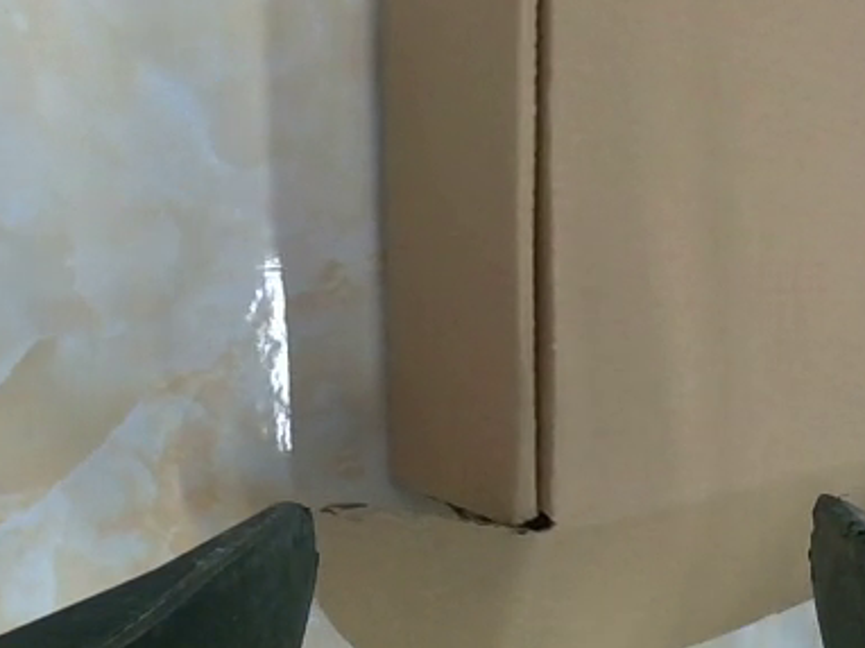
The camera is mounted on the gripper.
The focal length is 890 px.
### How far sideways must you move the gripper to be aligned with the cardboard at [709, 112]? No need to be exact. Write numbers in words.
right four centimetres

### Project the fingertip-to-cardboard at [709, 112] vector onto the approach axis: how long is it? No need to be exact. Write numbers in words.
twelve centimetres

